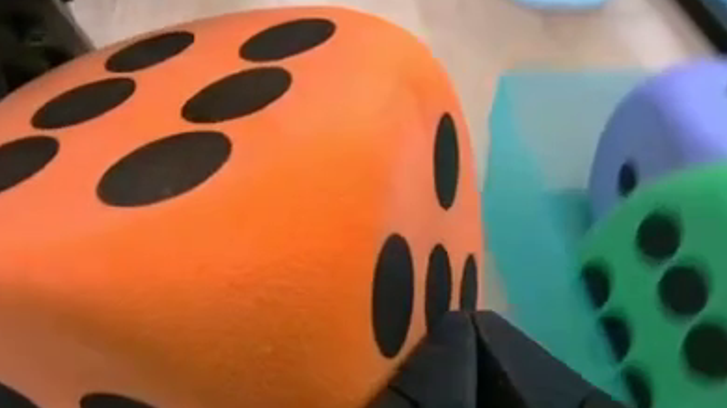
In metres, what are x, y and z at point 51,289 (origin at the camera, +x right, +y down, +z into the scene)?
(-0.037, 0.010, 0.074)

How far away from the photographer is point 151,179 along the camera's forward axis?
3.25 inches

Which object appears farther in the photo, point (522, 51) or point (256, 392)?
point (522, 51)

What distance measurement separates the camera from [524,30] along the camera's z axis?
1.324 feet

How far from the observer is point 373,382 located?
0.275ft

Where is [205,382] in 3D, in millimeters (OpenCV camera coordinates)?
(-20, 22, 76)

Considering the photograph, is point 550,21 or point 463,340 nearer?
point 463,340

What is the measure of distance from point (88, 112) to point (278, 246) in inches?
1.82

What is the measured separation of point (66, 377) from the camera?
8.1 cm

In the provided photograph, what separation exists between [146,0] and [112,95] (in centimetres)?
31.7

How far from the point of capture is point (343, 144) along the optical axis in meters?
0.086

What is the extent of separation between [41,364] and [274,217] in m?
0.036

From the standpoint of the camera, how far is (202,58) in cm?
11.2

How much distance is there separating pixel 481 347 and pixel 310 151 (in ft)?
0.123

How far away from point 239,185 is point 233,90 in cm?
2.6

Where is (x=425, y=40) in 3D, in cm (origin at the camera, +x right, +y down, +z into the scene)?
(4.0, -10.4, 38.7)

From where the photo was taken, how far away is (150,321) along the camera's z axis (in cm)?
7.3

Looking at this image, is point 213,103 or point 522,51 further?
point 522,51

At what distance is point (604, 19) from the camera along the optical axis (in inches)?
16.65

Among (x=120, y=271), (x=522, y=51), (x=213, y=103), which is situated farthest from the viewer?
(x=522, y=51)

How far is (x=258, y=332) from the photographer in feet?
0.247

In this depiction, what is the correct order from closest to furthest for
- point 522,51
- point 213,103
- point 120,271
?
point 120,271 → point 213,103 → point 522,51
